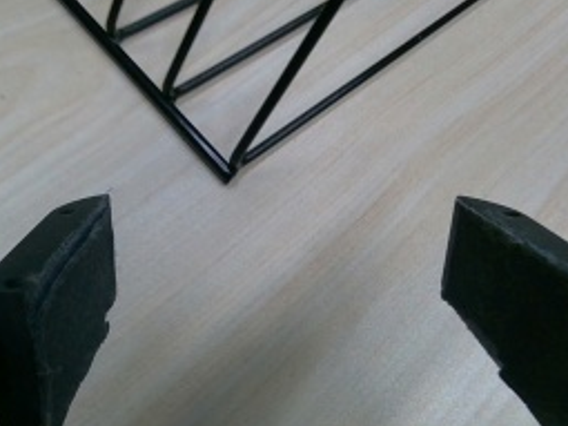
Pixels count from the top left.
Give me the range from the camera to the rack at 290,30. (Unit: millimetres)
180

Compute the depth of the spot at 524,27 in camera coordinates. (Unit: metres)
0.21

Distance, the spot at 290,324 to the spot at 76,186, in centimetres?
7

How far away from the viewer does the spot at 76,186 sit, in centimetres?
14

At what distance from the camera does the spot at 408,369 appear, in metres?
0.14

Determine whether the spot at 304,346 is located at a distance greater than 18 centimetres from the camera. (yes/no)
No

